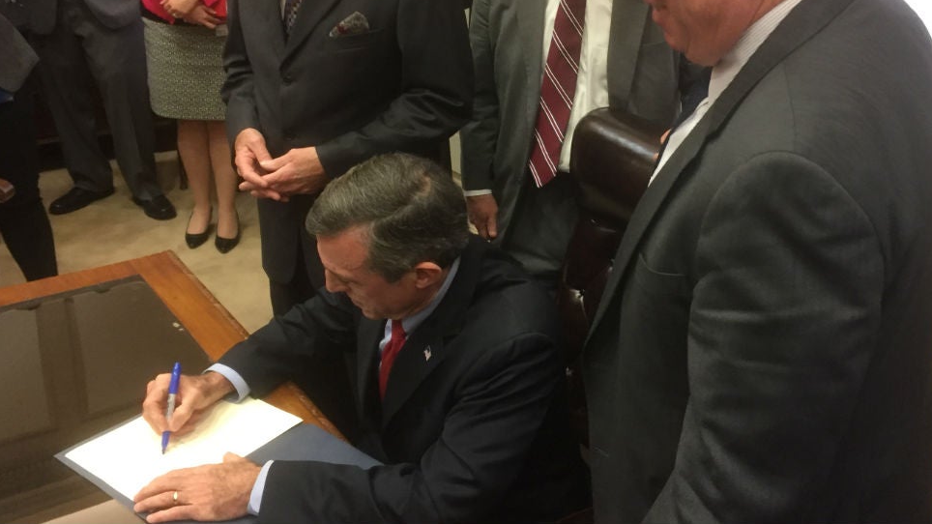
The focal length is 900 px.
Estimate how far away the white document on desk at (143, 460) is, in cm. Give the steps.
Opposite edges: (57, 457), (301, 419)
Physical span ≈ 37.7 cm
Apparent span = √((301 − 57)² + (457 − 419)²) = 247 px
Depth = focal length × physical span ÷ apparent span = 900 × 37.7 ÷ 247 = 137.4 cm
